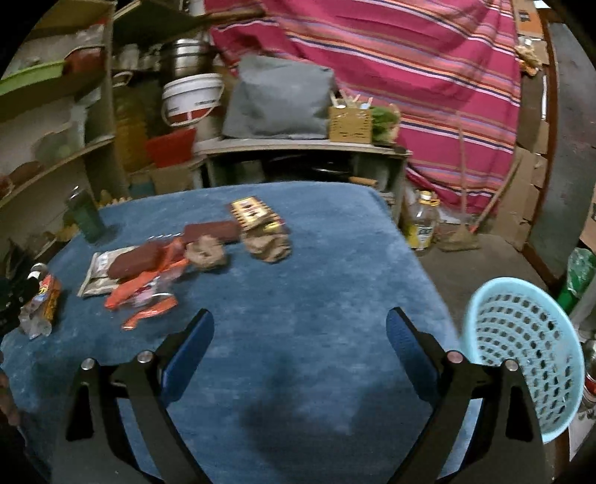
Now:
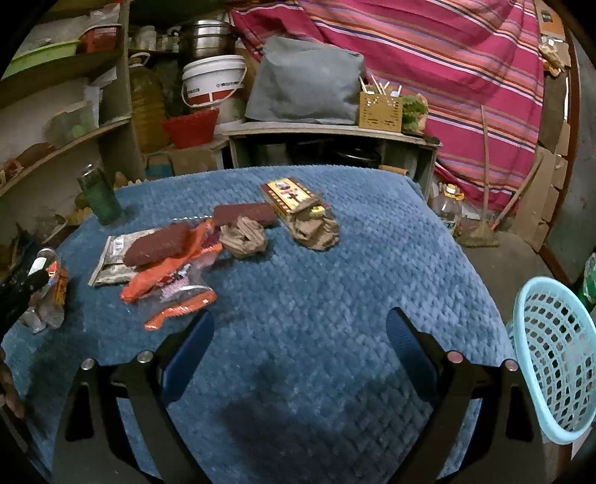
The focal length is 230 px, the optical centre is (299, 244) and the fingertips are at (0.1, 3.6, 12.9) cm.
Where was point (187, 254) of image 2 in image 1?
[159, 268]
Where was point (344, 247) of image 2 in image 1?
[295, 259]
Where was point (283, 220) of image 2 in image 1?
[243, 236]
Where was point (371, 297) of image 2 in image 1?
[312, 303]
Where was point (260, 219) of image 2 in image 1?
[223, 236]
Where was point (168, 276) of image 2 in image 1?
[143, 287]
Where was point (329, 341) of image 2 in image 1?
[271, 340]
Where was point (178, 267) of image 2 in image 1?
[151, 279]
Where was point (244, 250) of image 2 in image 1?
[204, 263]
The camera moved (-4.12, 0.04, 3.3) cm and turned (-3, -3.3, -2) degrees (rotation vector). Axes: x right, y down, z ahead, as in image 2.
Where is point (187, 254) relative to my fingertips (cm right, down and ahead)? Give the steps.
In image 1: (159, 268)
Lens distortion: too large to triangulate
Estimated depth: about 22.4 cm
Right of the camera: about -11.9 cm
Down from the camera: about 1.1 cm
From the fingertips = (right, down, depth) - fingertips = (-11.9, 1.1, 22.4) - (0.1, 3.6, 12.9) = (-12.0, -2.5, 9.5) cm
If I closed now, would that point be between the fingertips? no
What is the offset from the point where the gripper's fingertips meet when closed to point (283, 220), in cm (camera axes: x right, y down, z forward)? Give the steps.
In image 1: (243, 236)
Lens distortion: small
Corrected for the turn = (243, 236) rotated by (3, 3.3, 2) degrees = (257, 222)
Shift in x = 257 - 283 = -26 px
Pixels from centre = 257 - 299 = -42 px
Depth = (focal length * move right - pixels from centre * move ahead) / shift = (230 * (-4.12) - (-42) * 3.3) / (-26) = (-947.6 - (-138.6)) / (-26) = -809 / (-26) = 31.1 cm
Right of the camera = (x - centre x) * depth / focal length = (283 - 299) * 31.1 / 230 = -2.2 cm
Down from the camera = (y - centre y) * depth / focal length = (220 - 244) * 31.1 / 230 = -3.2 cm
From the fingertips = (right, down, depth) - fingertips = (-2.2, -3.2, 31.1) - (0.1, 3.6, 12.9) = (-2.3, -6.8, 18.2) cm
If I closed now, would that point be between the fingertips? no
